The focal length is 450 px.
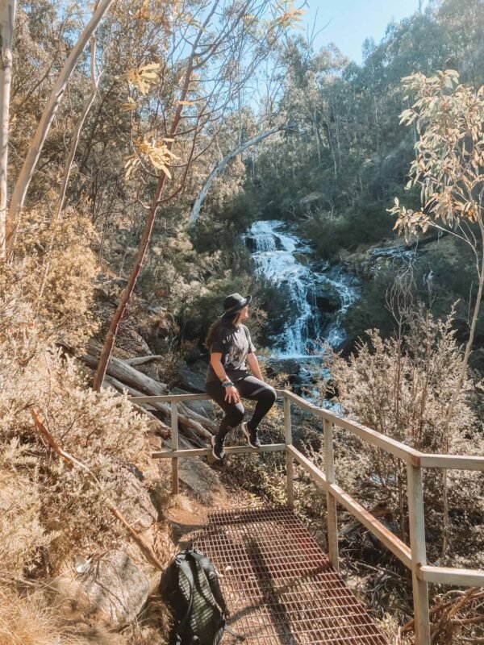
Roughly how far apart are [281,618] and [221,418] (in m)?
4.86

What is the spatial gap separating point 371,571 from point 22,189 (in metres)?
5.65

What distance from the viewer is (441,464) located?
7.13 ft

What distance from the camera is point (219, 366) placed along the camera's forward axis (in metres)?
4.12

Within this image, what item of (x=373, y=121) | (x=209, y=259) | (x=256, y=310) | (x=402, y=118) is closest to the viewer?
(x=402, y=118)

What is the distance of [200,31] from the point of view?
189 inches

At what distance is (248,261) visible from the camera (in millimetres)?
19641

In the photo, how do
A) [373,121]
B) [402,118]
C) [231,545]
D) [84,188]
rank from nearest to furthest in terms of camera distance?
[231,545]
[402,118]
[84,188]
[373,121]

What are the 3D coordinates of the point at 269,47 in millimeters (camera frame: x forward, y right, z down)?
(5492, 332, -3372)

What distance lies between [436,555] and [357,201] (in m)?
28.2

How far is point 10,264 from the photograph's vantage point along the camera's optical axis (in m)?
4.38

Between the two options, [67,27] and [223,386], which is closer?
[223,386]

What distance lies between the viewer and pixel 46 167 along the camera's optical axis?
510 inches

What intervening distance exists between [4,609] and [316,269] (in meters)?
22.6

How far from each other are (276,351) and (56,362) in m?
13.0

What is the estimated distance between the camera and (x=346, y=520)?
5266 mm

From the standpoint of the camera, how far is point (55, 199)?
10.1m

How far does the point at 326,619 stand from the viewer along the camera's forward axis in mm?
2787

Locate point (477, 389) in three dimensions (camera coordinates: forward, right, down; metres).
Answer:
(10.06, 5.31, 1.50)

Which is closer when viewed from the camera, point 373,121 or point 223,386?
point 223,386

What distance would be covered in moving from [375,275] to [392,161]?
17.0m

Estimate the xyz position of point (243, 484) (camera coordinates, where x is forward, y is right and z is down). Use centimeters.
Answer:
(612, 2, 223)

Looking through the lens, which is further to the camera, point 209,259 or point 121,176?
point 209,259
